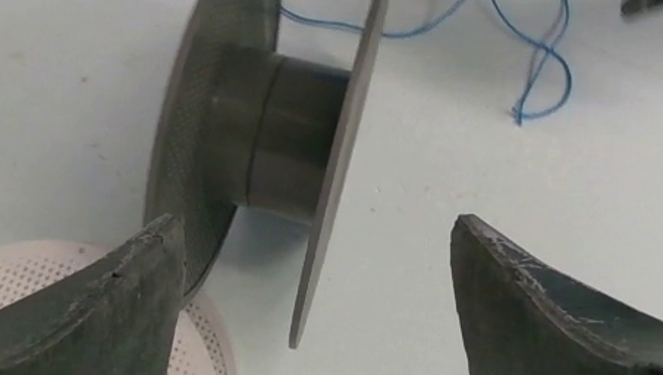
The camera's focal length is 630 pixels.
(1) what is distance of pixel <141, 19> to the camera
1. 17.1 inches
2. 26.5 inches
3. 7.2 inches
4. 11.1 inches
Solution: 1. 17.1 inches
(2) Estimate the camera's range to pixel <43, 122>.
1. 5.9 inches
2. 16.9 inches
3. 10.0 inches
Solution: 2. 16.9 inches
(3) How far off is pixel <25, 243> from pixel <650, 87>?
1. 16.0 inches
2. 30.1 inches
Solution: 1. 16.0 inches
